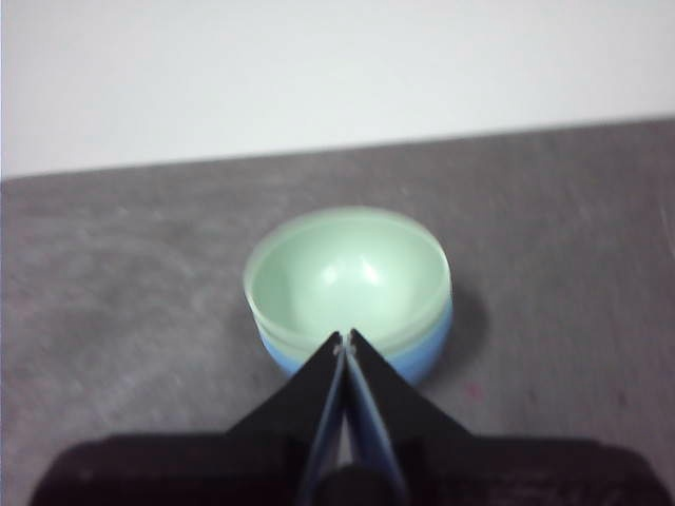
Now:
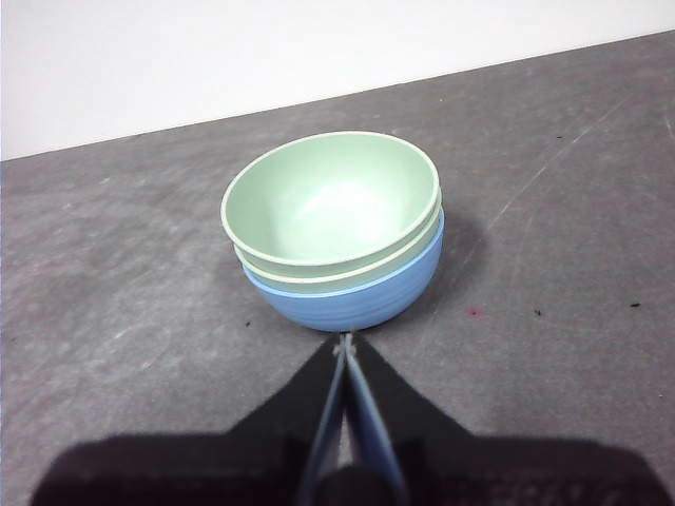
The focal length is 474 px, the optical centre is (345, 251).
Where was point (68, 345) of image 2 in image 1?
[80, 385]
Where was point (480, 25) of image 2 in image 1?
[492, 97]
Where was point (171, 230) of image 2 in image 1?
[186, 273]
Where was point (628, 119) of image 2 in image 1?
[626, 206]
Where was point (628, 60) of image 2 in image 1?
[629, 144]
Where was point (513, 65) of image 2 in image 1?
[520, 136]
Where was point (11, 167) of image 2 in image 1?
[27, 185]
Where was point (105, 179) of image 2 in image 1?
[122, 210]
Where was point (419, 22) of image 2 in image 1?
[435, 89]
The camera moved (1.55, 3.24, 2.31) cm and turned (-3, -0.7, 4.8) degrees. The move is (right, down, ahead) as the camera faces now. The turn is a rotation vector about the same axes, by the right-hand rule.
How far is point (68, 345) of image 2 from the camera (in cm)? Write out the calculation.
Match in image 1: (80, 385)
Lens distortion: small
With the camera's turn undone = (80, 385) rotated by (3, 0.7, -4.8) degrees = (102, 379)
Disparity in x = 102 - 68 = 34 px
Pixels from centre = 102 - 345 = -243 px
Depth = (focal length * move right - pixels from centre * move ahead) / disparity = (474 * 1.55 - (-243) * 2.31) / 34 = (734.7 - (-561.33)) / 34 = 1296.03 / 34 = 38.1 cm
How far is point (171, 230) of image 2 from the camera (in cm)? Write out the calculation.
Match in image 1: (186, 273)
Lens distortion: small
With the camera's turn undone = (186, 273) rotated by (3, 0.7, -4.8) degrees = (194, 261)
Disparity in y = 261 - 230 = 31 px
Pixels from centre = 261 - 251 = 10 px
Depth = (focal length * move down - pixels from centre * move ahead) / disparity = (474 * 3.24 - 10 * 2.31) / 31 = (1535.76 - 23.1) / 31 = 1512.66 / 31 = 48.8 cm
